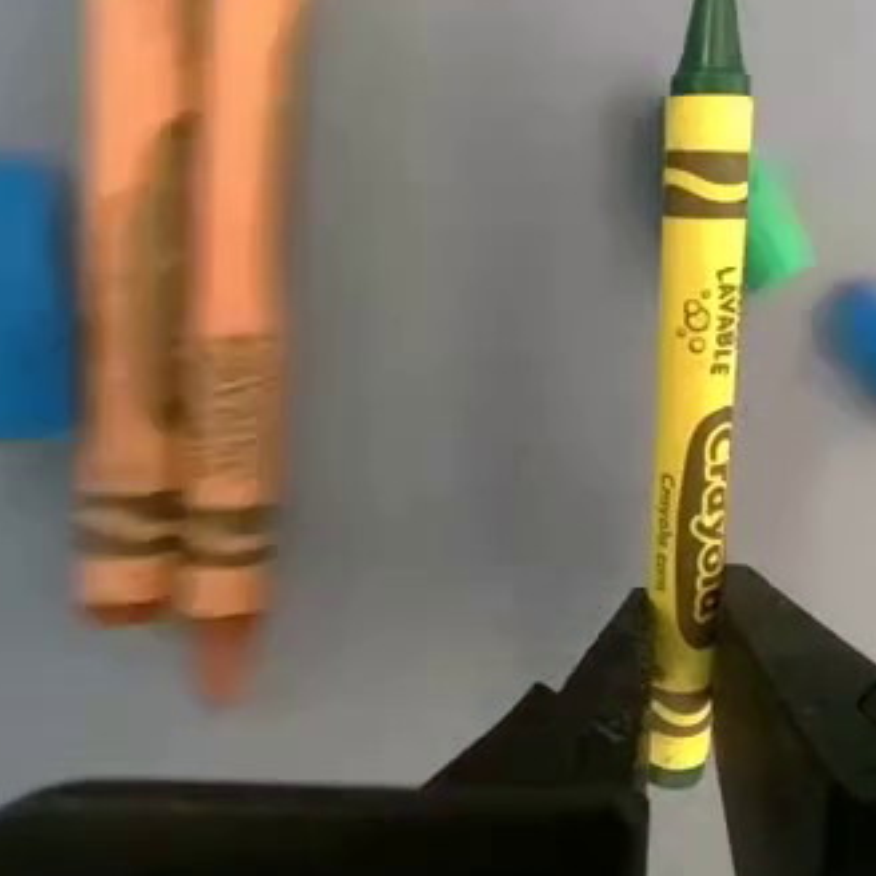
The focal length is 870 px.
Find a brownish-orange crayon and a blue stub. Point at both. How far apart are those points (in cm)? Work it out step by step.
Brownish-orange crayon: pixel (255, 9), depth ≈ 7.8 cm
Blue stub: pixel (1, 260), depth ≈ 7.7 cm
Offset in the image plane ≈ 3.2 cm
Depth offset = 7.8 - 7.7 = 0.1 cm
Distance = √(offset in the image plane² + depth offset²) = √(3.2² + 0.1²) = 3.2 cm
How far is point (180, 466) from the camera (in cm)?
8.9
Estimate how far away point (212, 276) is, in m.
0.083
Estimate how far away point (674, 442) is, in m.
0.088
